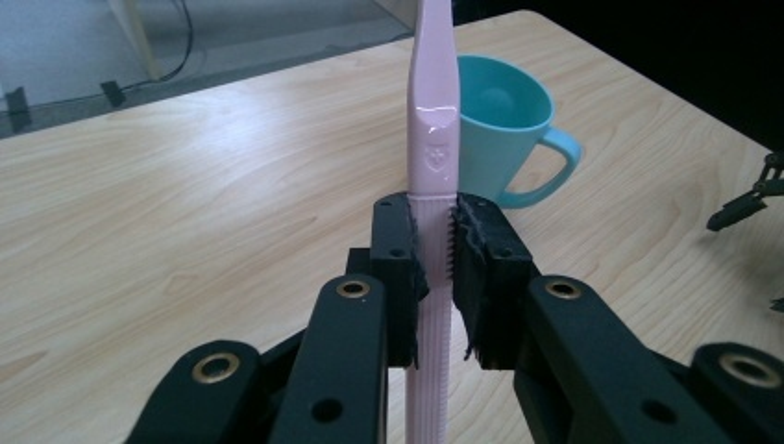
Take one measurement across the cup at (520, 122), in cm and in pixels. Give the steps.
Real size ≈ 10.1 cm
Edge pixels: (520, 69), (520, 206)
Size in pixels = 206 - 69 = 137 px
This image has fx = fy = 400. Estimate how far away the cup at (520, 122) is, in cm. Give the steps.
Distance from the camera = focal length · real size / size in pixels = 400 · 10.1 / 137 = 29.5 cm
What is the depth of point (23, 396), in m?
0.202
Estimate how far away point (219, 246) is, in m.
0.274
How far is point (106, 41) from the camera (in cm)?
143.3
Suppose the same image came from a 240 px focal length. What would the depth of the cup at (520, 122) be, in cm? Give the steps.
Distance from the camera = focal length · real size / size in pixels = 240 · 10.1 / 137 = 17.7 cm
